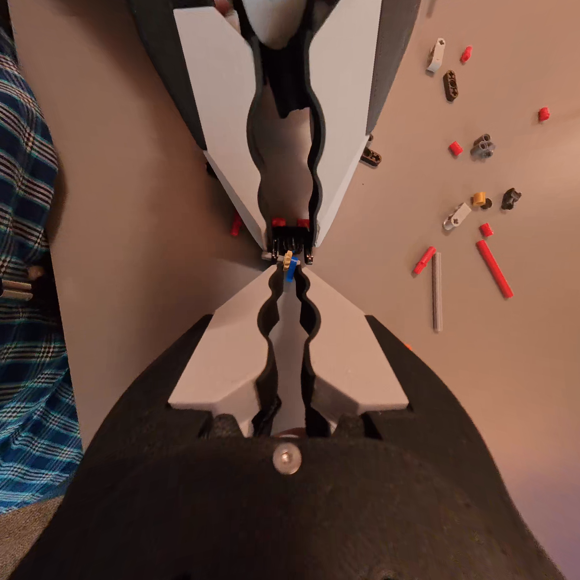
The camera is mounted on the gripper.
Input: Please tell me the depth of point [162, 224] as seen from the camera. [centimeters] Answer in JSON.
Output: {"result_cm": 14.0}
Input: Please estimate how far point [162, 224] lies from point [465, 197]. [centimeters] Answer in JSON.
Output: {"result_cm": 21.0}
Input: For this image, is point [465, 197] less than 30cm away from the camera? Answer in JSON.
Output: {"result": true}
